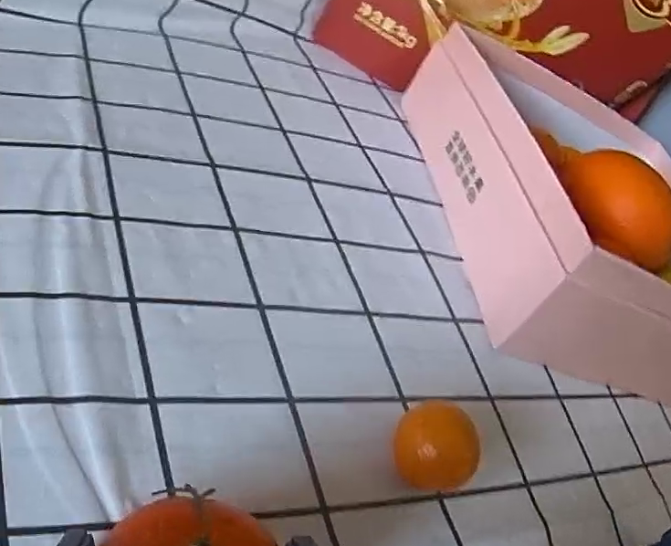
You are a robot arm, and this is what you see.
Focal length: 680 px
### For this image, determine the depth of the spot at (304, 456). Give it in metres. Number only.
0.206

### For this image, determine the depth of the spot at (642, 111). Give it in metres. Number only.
0.529

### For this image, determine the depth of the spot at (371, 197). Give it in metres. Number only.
0.329

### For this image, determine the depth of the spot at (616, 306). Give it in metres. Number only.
0.281

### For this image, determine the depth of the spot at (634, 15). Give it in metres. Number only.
0.407

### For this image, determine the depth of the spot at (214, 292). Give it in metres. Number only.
0.235

